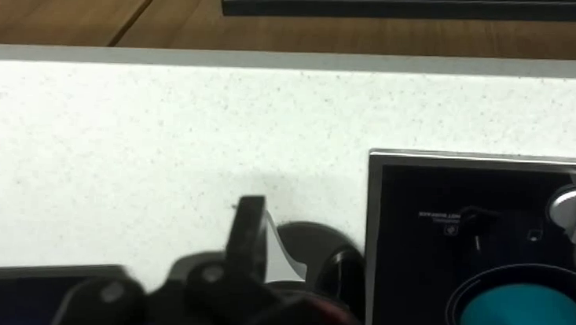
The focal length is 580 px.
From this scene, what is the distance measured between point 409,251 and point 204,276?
42.2 centimetres

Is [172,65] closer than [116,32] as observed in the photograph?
Yes

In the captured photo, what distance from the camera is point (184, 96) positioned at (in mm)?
454

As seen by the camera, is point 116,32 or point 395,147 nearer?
point 395,147

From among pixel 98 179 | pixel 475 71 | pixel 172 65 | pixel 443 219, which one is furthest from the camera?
pixel 98 179

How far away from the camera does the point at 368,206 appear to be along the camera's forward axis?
0.49 metres

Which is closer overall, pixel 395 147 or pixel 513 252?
pixel 395 147

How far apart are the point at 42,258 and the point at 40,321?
8.8cm

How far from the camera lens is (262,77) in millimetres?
432

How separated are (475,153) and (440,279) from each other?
146 millimetres

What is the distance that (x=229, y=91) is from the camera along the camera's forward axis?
44.5 centimetres

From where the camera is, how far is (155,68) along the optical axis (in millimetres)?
442

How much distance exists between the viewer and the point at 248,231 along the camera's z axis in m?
0.13

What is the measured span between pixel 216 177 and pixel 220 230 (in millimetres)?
65

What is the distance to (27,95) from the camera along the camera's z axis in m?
0.48

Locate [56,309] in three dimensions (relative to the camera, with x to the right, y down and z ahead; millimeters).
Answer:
(-245, 156, 629)

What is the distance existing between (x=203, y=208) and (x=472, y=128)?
0.806 feet

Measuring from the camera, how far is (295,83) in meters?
0.43

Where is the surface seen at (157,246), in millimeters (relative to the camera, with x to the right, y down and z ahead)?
(-126, 81, 568)

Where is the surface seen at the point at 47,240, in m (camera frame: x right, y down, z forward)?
(-0.239, 0.077, 0.586)

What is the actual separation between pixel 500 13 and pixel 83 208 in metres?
0.43

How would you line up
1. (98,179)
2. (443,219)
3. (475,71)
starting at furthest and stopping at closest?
(98,179), (443,219), (475,71)

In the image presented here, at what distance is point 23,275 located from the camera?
0.61 m
